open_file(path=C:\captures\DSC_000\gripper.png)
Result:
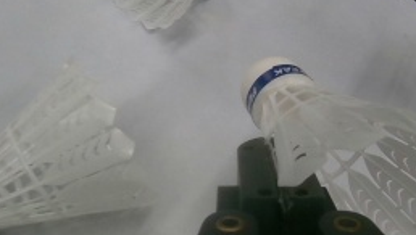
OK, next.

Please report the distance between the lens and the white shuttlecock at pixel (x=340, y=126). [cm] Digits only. 8.9
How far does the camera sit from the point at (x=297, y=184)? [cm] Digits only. 8.8
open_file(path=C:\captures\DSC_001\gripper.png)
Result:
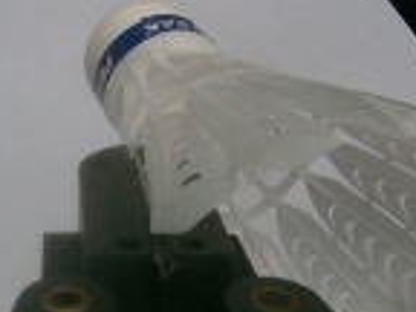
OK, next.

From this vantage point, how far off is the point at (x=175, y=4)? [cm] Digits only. 48.7
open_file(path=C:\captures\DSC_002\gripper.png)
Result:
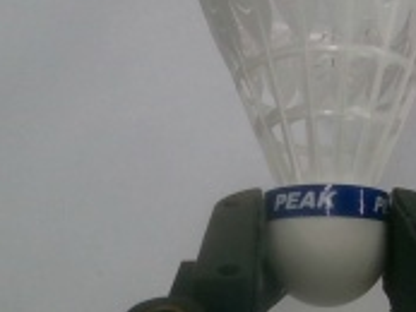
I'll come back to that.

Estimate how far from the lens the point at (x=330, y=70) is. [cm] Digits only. 9.1
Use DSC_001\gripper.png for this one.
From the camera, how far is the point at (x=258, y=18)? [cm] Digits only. 52.9
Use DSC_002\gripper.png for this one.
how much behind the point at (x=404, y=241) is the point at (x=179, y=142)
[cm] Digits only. 25.7
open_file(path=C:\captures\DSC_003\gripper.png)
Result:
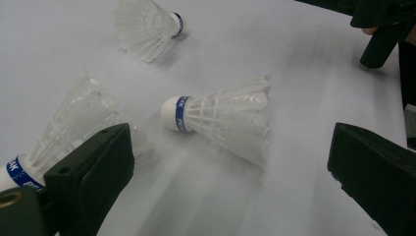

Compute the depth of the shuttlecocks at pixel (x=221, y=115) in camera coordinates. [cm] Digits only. 13.3
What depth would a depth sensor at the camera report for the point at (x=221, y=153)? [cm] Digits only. 15.9
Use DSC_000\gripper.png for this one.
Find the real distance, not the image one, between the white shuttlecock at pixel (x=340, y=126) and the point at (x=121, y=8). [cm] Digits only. 17.7
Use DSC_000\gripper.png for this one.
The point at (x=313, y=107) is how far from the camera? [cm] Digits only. 9.4
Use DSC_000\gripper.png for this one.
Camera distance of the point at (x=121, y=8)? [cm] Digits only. 22.7
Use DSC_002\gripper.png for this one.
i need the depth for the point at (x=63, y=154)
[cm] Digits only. 32.8
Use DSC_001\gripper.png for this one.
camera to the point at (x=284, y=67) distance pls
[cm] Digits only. 52.1
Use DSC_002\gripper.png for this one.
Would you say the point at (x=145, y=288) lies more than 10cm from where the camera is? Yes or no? yes
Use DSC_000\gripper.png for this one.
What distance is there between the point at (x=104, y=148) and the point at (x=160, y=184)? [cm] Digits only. 6.3
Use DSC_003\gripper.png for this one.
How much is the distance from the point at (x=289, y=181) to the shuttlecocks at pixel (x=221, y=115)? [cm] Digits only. 6.9
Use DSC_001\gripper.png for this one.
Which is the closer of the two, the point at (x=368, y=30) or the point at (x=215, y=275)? point at (x=215, y=275)
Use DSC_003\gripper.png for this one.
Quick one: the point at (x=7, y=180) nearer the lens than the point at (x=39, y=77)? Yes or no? yes
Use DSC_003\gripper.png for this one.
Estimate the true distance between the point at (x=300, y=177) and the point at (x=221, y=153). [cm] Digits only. 5.9
